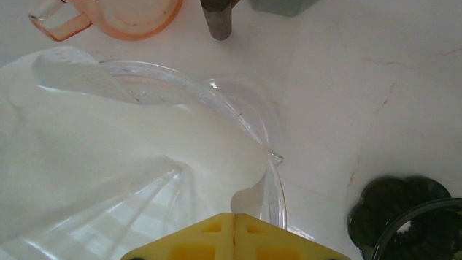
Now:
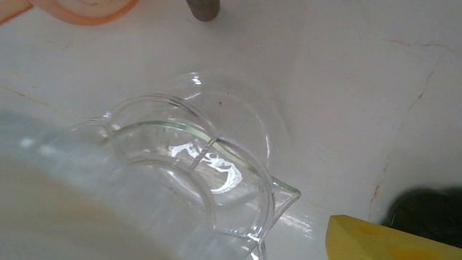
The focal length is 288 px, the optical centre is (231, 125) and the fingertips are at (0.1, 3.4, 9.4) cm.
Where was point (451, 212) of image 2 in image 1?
[409, 194]
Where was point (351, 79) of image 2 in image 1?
[331, 87]
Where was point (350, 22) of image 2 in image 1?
[331, 44]
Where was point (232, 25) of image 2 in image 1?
[241, 44]
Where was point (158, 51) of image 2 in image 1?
[183, 61]
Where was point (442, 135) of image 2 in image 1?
[403, 133]
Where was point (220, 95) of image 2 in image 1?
[230, 97]
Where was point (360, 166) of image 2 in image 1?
[339, 157]
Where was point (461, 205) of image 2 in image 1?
[417, 189]
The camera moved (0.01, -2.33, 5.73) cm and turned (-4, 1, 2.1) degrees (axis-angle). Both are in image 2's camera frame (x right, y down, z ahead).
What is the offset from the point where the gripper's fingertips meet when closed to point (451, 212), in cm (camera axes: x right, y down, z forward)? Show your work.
In image 1: (409, 194)
Lens distortion: small
With the camera's turn undone = (409, 194) rotated by (4, -1, -2.1) degrees = (402, 166)
Parallax in x = 402 - 451 = -49 px
Pixels from centre = 402 - 231 = 171 px
Depth = (focal length * move right - pixels from centre * move ahead) / parallax = (288 * 0.01 - 171 * 5.73) / (-49) = (2.88 - 979.83) / (-49) = -976.95 / (-49) = 19.9 cm
Right of the camera ~ 15.4 cm
Down from the camera ~ 6.1 cm
From the fingertips = (right, down, depth) - fingertips = (15.4, 6.1, 19.9) - (0.1, 3.4, 9.4) = (15.3, 2.7, 10.5) cm
Is that point where the fingertips would close? no
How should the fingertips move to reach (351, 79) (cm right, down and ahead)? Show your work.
In image 1: (331, 87)
Lens distortion: small
With the camera's turn undone = (331, 87) rotated by (4, -1, -2.1) degrees = (325, 63)
Parallax in x = 325 - 351 = -26 px
Pixels from centre = 325 - 231 = 94 px
Depth = (focal length * move right - pixels from centre * move ahead) / parallax = (288 * 0.01 - 94 * 5.73) / (-26) = (2.88 - 538.62) / (-26) = -535.74 / (-26) = 20.6 cm
Right of the camera = (x - centre x) * depth / focal length = (351 - 231) * 20.6 / 288 = 8.6 cm
Down from the camera = (y - centre y) * depth / focal length = (79 - 125) * 20.6 / 288 = -3.3 cm
From the fingertips = (right, down, depth) - fingertips = (8.6, -3.3, 20.6) - (0.1, 3.4, 9.4) = (8.5, -6.7, 11.2) cm
Is that point where the fingertips would close? no
